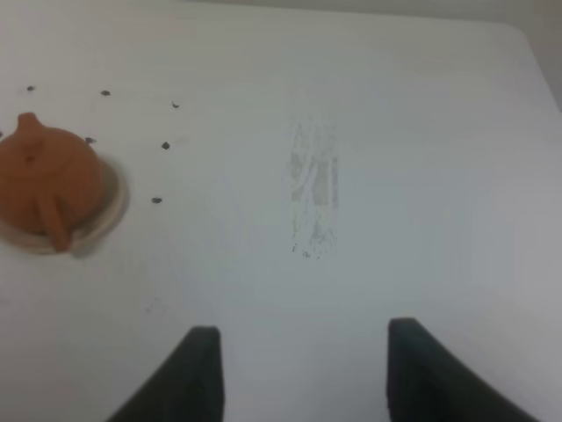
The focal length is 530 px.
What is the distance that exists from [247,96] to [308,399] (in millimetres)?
323

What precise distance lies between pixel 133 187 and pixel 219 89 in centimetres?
15.8

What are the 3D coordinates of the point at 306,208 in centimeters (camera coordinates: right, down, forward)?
(2.4, -0.5, 46.2)

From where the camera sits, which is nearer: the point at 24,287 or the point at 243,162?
the point at 24,287

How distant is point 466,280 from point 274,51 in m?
0.341

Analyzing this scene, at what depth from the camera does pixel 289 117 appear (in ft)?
1.766

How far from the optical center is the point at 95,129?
1.674ft

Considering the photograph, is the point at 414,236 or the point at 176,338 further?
the point at 414,236

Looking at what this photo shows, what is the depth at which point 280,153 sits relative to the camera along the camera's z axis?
19.84 inches

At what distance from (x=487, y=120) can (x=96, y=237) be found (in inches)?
15.75

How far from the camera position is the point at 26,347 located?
1.210 feet

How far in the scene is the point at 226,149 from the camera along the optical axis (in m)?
0.502

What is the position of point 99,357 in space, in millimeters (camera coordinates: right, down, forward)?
(-37, 30, 111)

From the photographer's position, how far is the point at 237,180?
18.81 inches

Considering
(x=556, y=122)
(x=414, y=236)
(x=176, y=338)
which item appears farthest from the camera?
(x=556, y=122)

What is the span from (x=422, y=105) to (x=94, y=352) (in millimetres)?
510

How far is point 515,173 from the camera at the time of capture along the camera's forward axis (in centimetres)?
50.2

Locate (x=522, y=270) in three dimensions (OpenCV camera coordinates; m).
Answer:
(0.196, 0.045, 0.431)

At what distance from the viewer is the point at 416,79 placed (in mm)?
591

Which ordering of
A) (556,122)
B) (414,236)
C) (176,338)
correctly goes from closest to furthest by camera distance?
(176,338) < (414,236) < (556,122)

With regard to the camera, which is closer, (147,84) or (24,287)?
(24,287)

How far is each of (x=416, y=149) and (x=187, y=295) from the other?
266mm

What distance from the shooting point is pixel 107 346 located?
14.66 inches
